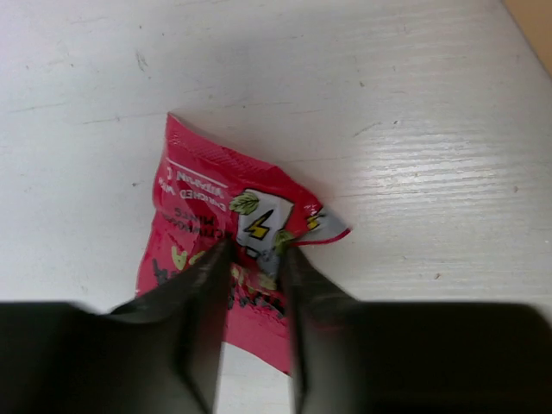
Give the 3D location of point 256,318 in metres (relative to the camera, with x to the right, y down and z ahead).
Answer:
(-0.006, 0.047, 0.148)

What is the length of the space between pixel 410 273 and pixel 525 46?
0.091 m

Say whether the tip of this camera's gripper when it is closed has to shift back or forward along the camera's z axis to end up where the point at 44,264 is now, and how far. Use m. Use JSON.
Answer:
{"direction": "forward", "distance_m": 0.029}

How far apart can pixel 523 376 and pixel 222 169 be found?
0.107m

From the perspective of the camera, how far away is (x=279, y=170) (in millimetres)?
125

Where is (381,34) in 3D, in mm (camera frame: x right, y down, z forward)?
(37, -59, 112)

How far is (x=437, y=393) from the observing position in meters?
0.029

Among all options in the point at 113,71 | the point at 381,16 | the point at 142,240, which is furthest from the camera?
the point at 142,240

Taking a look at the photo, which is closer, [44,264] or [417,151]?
[417,151]

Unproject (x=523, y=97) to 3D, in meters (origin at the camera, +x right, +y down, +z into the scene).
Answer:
(0.085, -0.038, 0.112)

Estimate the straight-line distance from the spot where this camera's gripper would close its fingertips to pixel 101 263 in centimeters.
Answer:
8.4

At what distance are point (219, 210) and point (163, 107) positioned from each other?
47 mm

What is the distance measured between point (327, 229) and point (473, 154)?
0.060 metres

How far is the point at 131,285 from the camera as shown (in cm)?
17.4

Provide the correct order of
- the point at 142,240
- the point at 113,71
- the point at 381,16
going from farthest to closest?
the point at 142,240 → the point at 113,71 → the point at 381,16

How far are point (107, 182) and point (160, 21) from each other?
72 mm

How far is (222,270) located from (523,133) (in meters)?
0.117

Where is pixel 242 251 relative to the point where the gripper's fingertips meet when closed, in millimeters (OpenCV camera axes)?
(-5, -1, -16)

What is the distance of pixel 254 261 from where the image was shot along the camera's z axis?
135 millimetres

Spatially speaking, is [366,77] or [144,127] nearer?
[366,77]

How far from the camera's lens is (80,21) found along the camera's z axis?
125mm

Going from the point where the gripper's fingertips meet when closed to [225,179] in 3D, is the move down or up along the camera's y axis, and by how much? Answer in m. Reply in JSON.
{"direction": "up", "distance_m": 0.028}

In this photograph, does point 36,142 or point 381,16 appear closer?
point 381,16

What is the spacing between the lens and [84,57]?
0.428ft

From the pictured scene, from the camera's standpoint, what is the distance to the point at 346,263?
14.9cm

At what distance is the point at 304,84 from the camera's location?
0.399 ft

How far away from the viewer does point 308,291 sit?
88 millimetres
